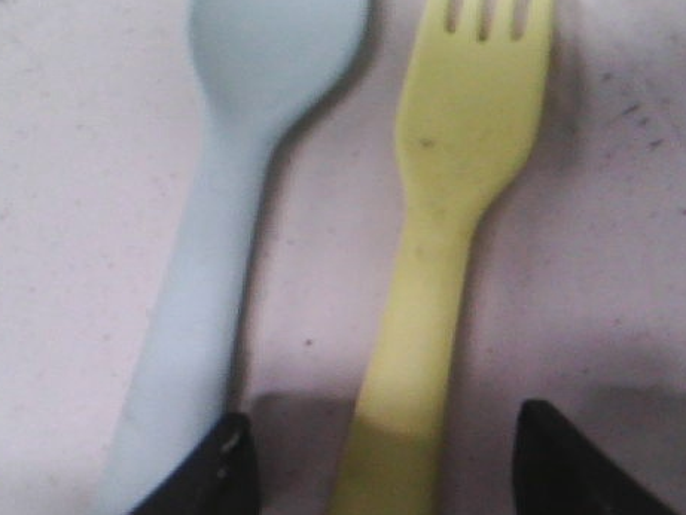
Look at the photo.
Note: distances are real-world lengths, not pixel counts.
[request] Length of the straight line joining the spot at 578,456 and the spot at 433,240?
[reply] 4.6 cm.
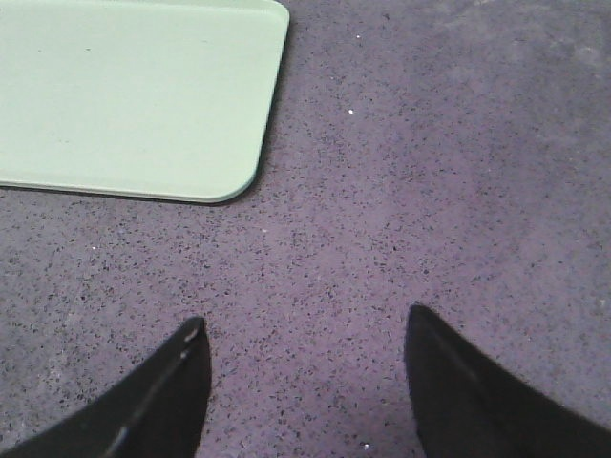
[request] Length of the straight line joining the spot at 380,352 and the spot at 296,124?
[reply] 20.9 cm.
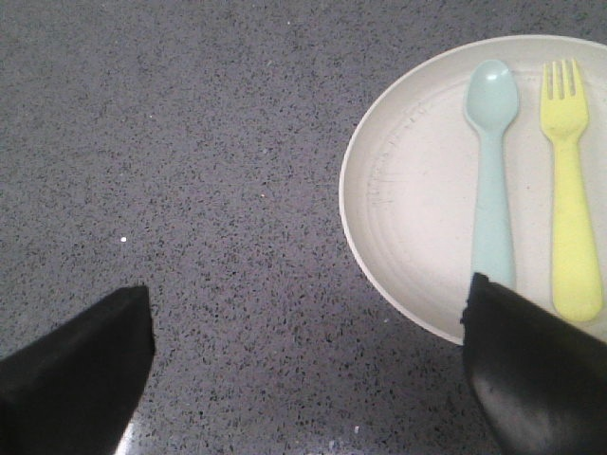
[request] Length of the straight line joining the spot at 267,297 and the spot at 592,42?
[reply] 25.1 cm.
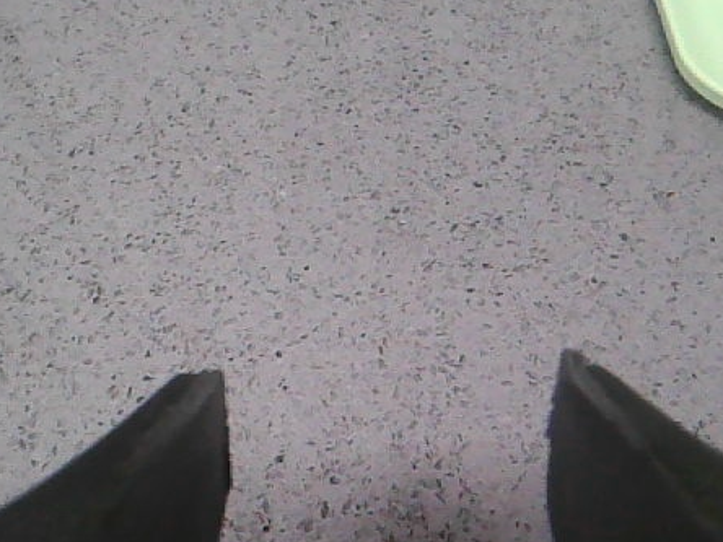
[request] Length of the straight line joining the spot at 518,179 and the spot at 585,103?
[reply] 4.6 cm.
